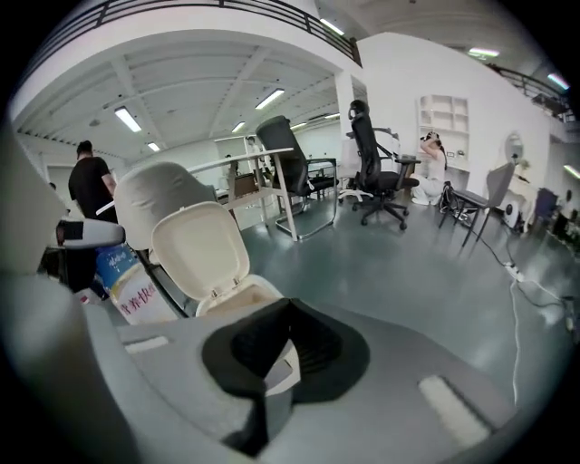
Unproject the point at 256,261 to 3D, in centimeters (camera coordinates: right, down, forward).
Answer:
(-27.5, 24.1, 104.3)

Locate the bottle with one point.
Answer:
(137,282)

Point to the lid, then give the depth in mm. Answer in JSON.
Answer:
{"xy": [201, 249], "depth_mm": 288}

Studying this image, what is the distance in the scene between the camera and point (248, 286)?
0.364 meters

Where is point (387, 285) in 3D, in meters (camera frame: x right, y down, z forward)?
(0.568, 0.320, 0.680)

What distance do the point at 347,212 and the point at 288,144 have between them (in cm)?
107.7

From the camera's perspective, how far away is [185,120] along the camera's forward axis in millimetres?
2689

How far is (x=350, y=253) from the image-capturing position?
0.973 m

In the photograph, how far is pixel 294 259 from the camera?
1.003m

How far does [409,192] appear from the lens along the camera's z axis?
2.041 m

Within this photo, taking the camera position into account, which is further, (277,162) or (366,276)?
(277,162)

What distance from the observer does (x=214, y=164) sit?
57.6 centimetres

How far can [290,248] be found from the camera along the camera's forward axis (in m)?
1.126

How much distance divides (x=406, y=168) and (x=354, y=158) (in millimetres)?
1112

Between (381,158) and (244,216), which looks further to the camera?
(244,216)

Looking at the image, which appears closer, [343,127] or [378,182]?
[378,182]

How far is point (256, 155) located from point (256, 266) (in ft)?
2.477

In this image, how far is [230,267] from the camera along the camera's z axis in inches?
13.55

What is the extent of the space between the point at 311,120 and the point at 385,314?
6581mm
